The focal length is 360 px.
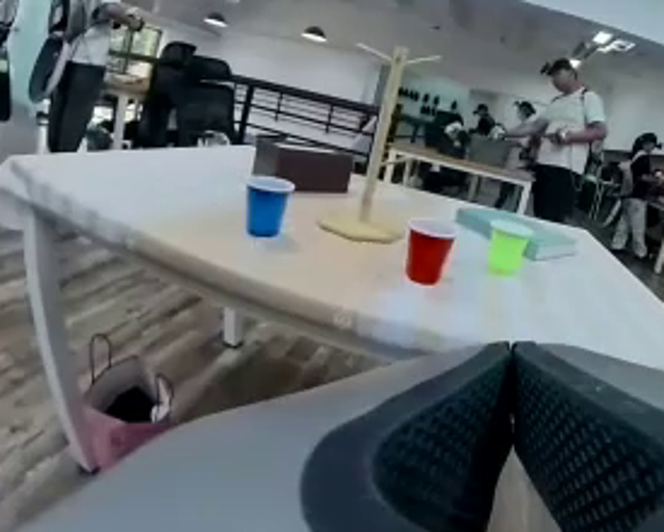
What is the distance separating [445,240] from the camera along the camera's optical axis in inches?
20.63

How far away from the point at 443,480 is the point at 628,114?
6122 mm

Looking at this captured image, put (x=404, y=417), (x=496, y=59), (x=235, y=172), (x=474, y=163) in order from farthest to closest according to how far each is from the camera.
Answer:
(x=496, y=59) > (x=474, y=163) > (x=235, y=172) > (x=404, y=417)

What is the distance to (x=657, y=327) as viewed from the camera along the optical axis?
0.447 metres

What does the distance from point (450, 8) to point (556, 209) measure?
367.3 cm

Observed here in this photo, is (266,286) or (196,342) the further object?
(196,342)

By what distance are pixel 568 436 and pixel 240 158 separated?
3.769 ft

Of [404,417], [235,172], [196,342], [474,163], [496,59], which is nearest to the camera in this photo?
[404,417]

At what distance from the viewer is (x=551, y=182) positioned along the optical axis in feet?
7.866

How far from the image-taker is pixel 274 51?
5.303 metres

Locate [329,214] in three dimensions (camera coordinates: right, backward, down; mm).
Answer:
(-7, -771, -103)

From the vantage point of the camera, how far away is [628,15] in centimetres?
201.4

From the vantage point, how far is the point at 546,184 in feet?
7.987

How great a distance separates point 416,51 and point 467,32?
31.82 inches

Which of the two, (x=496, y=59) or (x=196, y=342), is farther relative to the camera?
(x=496, y=59)

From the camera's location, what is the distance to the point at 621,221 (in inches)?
150.00

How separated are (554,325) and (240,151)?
1.061 meters

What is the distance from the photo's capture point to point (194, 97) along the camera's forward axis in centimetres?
261.0

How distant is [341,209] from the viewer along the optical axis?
84.5 cm

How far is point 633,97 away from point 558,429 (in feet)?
20.204

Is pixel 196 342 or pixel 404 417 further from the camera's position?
pixel 196 342

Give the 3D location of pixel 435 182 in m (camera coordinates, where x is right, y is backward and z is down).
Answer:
(1.229, -4.370, -1.009)

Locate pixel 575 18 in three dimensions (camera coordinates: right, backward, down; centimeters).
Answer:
(203.0, -227.4, -223.2)
